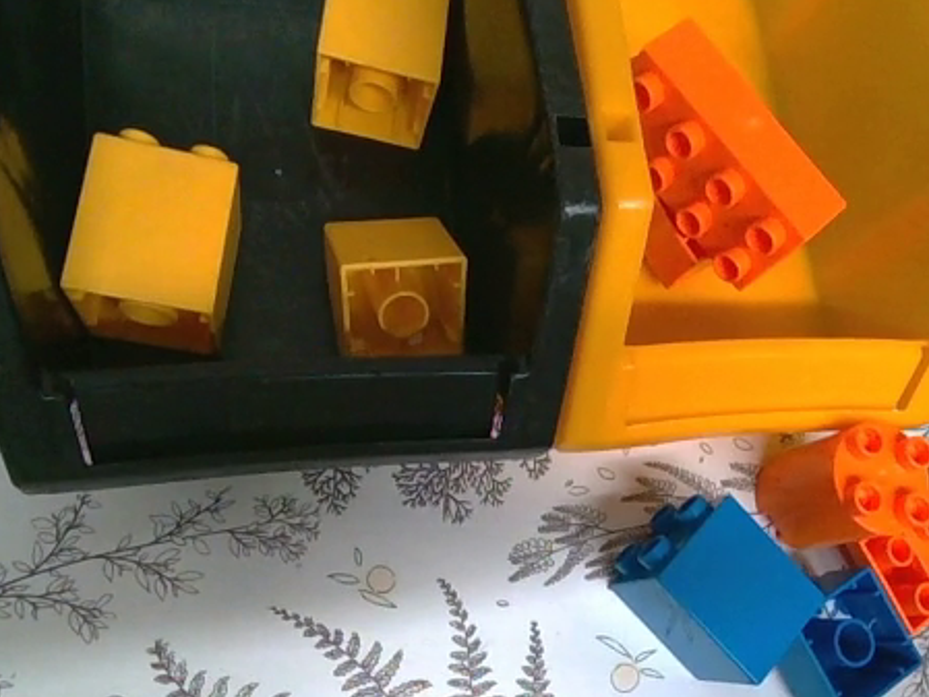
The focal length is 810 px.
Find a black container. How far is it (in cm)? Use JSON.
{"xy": [36, 56], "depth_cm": 16.9}
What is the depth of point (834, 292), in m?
0.27
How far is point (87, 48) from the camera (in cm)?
21.6
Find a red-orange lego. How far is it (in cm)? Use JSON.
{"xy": [739, 187], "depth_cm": 20.4}
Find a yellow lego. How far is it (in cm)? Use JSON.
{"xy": [150, 259], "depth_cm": 17.9}
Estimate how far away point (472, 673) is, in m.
0.21
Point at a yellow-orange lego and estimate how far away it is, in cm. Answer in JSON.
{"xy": [385, 11], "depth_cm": 20.8}
